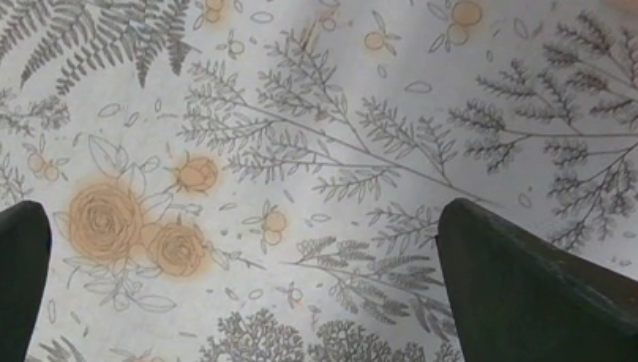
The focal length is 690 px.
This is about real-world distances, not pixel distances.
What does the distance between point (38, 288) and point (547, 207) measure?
24.0 cm

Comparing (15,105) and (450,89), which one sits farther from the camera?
(15,105)

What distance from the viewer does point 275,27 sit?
32.0 cm

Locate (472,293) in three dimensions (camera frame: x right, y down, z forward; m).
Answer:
(0.028, 0.021, 0.134)

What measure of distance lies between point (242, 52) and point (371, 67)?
62 millimetres

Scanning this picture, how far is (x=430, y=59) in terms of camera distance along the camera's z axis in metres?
0.315

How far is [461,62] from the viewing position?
0.313 meters

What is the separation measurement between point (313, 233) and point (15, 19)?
0.616 ft

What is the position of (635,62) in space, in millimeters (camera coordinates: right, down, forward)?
(135, -52, 306)

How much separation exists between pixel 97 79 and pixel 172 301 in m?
0.118

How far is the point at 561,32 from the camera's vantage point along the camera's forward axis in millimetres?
307

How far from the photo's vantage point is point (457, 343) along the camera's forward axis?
13.03 inches

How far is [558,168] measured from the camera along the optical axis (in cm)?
31.5

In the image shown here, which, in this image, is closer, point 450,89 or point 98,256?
point 450,89

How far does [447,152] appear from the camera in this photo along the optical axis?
31.9cm

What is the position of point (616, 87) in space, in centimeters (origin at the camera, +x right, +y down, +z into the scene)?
(12.8, -4.1, 30.8)

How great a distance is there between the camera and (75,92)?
1.100 feet

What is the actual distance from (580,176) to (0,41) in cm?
28.9

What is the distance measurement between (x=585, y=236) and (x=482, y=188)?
48 mm

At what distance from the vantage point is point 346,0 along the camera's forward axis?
31.5 cm
